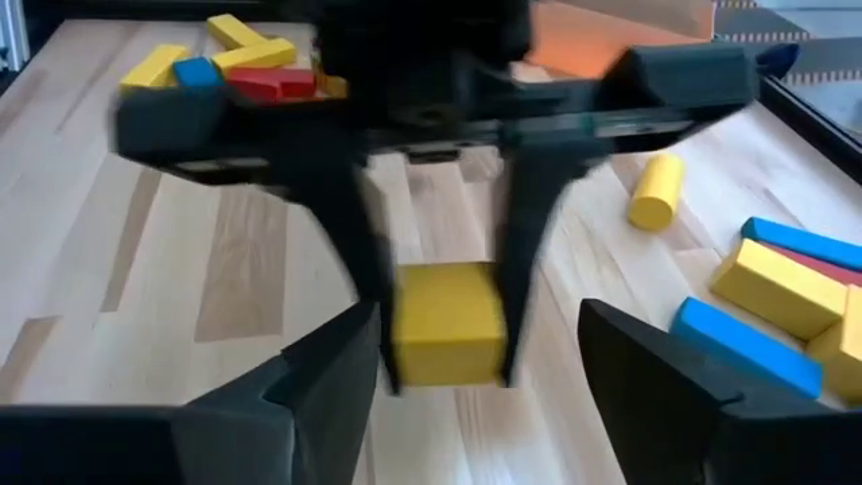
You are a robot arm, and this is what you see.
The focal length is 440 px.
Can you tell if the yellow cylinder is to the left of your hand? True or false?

false

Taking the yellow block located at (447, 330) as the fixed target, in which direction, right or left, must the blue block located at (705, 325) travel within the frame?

left

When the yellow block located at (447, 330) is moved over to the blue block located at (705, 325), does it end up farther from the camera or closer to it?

farther

